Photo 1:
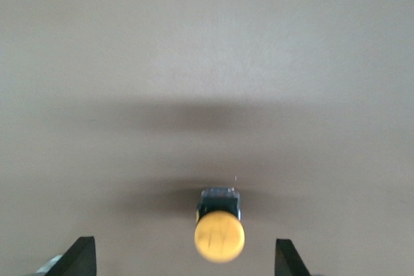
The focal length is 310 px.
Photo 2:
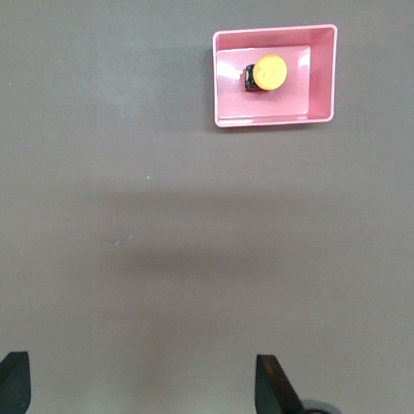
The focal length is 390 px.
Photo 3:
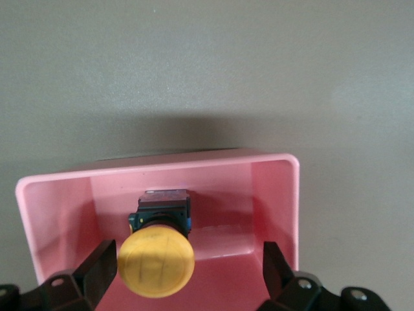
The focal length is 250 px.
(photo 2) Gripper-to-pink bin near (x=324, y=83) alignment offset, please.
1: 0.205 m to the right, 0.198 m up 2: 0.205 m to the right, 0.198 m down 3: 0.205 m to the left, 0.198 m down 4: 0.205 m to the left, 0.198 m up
1
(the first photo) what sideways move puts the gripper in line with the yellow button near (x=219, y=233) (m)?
0.020 m to the right
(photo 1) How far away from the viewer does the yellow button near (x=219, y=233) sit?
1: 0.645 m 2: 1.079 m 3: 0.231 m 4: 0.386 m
3
